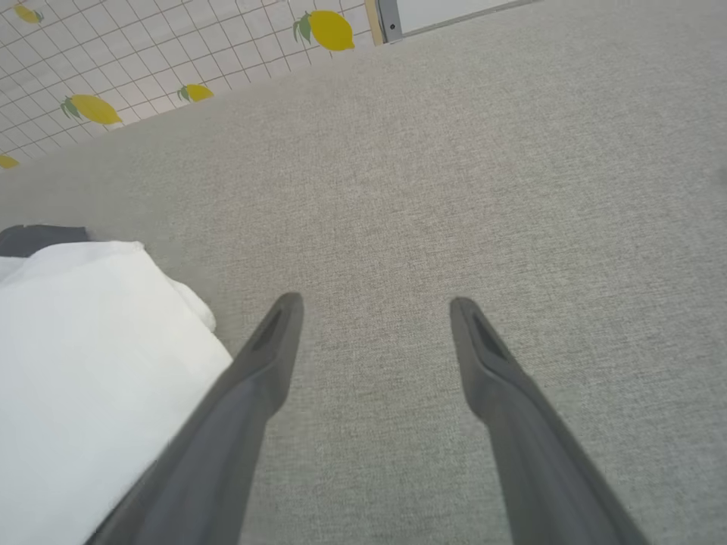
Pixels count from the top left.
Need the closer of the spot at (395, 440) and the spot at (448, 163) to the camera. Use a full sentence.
Between the spot at (448, 163) and the spot at (395, 440), the nearer to the camera turns out to be the spot at (395, 440).
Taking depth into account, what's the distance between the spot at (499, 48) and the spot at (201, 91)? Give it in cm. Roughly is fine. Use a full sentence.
As the crow flies, the spot at (499, 48) to the spot at (201, 91) is 76 cm.
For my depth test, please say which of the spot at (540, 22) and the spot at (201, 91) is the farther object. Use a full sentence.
Between the spot at (540, 22) and the spot at (201, 91), the object deeper in the scene is the spot at (201, 91).
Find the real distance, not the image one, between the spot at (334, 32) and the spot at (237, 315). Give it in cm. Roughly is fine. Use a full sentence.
The spot at (334, 32) and the spot at (237, 315) sit about 78 cm from each other.
